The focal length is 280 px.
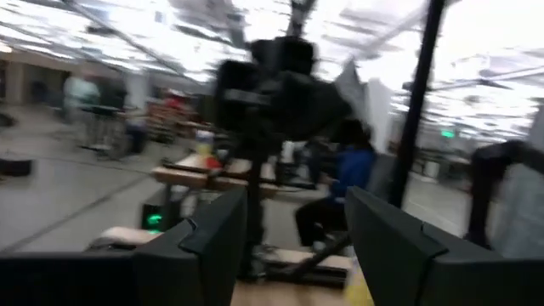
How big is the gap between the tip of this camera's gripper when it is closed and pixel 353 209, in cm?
2.2

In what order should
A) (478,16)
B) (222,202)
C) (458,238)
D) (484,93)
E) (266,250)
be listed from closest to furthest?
(458,238) → (222,202) → (266,250) → (478,16) → (484,93)

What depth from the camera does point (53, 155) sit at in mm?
3850

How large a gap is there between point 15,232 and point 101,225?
0.570m

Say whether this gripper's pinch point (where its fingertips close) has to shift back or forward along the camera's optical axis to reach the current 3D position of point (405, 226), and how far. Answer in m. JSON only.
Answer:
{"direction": "back", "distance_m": 0.036}

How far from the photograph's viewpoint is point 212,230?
6.9 centimetres

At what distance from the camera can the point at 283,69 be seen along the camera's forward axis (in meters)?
0.313

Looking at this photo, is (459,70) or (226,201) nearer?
(226,201)

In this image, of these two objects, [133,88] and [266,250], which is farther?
[133,88]

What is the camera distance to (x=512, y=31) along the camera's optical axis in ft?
11.145

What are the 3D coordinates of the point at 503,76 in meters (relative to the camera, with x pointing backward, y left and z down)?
(-3.732, -3.145, -1.096)

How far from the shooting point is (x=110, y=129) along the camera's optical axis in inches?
167.65

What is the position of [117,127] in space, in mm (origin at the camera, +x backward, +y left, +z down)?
(-4274, 2442, -452)

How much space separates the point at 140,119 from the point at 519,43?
17.730ft

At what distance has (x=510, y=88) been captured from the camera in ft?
12.269

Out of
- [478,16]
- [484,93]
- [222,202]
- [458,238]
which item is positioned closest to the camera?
[458,238]

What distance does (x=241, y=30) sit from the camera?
13.464ft

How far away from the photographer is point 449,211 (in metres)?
3.414

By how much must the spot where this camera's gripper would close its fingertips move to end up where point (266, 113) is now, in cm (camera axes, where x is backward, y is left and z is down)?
(-16.2, 1.8, -6.1)

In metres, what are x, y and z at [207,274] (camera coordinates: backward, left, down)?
(-0.061, 0.015, 0.026)

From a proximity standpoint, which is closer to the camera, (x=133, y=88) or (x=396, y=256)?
(x=396, y=256)

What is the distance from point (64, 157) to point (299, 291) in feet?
14.622

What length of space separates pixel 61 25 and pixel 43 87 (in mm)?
981

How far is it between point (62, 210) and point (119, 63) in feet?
9.434

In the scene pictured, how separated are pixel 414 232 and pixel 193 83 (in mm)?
4914

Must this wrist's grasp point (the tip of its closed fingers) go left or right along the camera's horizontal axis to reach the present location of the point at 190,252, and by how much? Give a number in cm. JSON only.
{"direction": "left", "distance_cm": 2.8}

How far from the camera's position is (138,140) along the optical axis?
4.354 meters
